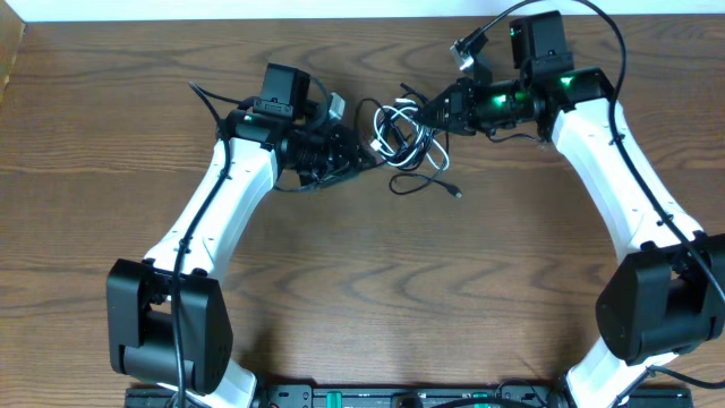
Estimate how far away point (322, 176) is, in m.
0.730
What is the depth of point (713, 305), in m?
0.454
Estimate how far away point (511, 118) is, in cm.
66.8
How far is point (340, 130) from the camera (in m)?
0.714
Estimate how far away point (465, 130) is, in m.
0.695
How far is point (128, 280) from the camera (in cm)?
43.4
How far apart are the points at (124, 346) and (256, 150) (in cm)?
22.9
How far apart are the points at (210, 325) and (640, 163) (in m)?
0.427
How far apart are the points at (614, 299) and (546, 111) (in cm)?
21.4
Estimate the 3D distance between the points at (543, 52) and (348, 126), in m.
0.265
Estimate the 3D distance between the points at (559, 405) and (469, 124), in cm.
39.5
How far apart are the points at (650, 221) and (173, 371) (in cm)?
44.3
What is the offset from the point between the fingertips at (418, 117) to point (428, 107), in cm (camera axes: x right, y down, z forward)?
1.3, -1.2, -1.7
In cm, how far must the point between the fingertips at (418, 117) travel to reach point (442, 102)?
4.6
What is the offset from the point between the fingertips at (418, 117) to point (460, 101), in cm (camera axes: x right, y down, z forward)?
5.0, -1.1, -6.3
